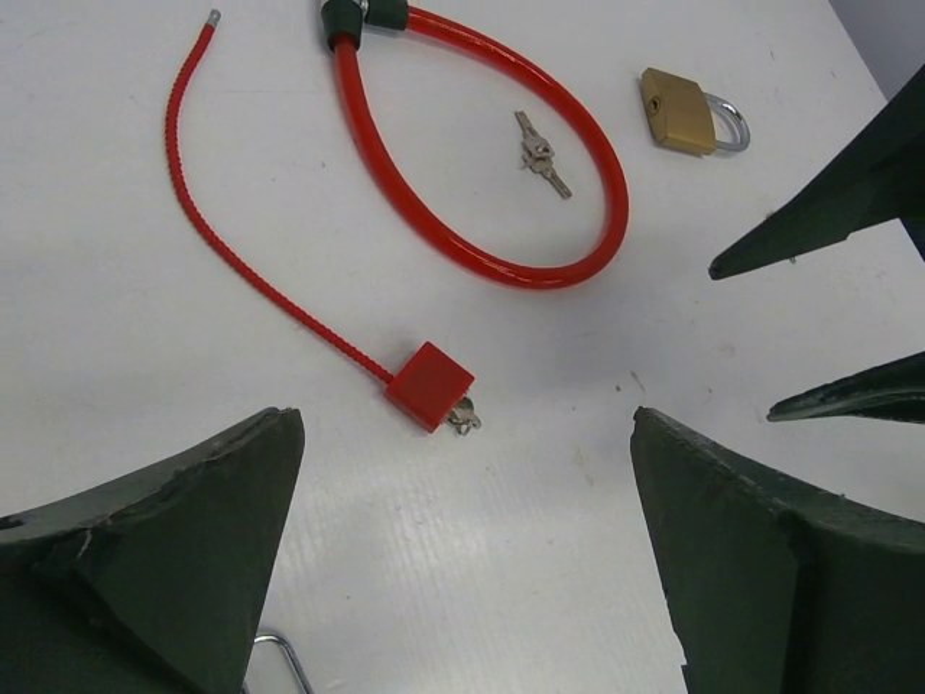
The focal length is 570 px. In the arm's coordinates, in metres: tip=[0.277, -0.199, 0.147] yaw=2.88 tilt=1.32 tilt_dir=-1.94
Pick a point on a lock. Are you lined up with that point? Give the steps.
Lock: at (680, 107)
Spot straight below the gripper: (353, 497)
Offset right in the image ≈ 0.214 m
Offset up in the image ≈ 0.302 m
Image right, in the arm's axes = (cos(yaw), sin(yaw)) = (cos(2.88), sin(2.88)) = (-0.966, 0.259)
Image up, in the arm's axes = (-sin(yaw), cos(yaw)) = (-0.259, -0.966)
Move = offset right × image right + offset up × image up = 0.214 × (-0.966, 0.259) + 0.302 × (-0.259, -0.966) = (-0.285, -0.236) m
Target = tip + move = (0.277, -0.199) + (-0.285, -0.236) = (-0.008, -0.435) m
Length of the move = √((-0.285)² + (-0.236)²) = 0.370 m
Lined up (within 0.02 m)? 0.370 ≥ 0.02, so no
